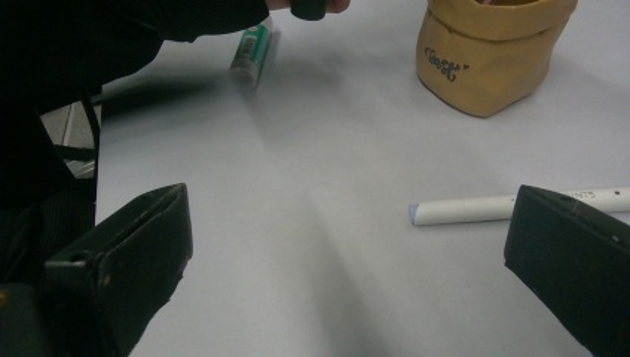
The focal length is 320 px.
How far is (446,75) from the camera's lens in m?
0.21

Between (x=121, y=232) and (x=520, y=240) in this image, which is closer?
(x=121, y=232)

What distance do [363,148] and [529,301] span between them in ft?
0.41

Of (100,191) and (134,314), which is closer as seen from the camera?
(134,314)

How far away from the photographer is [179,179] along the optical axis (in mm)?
240

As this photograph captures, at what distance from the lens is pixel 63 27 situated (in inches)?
8.49

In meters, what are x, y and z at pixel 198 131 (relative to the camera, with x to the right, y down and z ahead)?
(-0.097, -0.039, 0.268)

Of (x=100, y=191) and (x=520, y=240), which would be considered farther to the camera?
(x=100, y=191)

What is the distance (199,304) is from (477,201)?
16.1 cm

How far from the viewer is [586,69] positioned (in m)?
0.23

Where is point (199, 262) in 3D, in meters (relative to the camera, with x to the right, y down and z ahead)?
(-0.069, 0.051, 0.195)

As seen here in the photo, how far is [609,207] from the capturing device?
0.16m

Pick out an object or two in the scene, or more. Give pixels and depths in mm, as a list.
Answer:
- green-labelled stub (251, 52): 283 mm

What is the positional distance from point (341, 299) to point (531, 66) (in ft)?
0.57

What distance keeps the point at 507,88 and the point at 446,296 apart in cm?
13.1

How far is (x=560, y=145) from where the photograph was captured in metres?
0.19

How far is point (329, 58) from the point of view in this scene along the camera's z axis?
29.4 cm

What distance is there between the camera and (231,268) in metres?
0.19
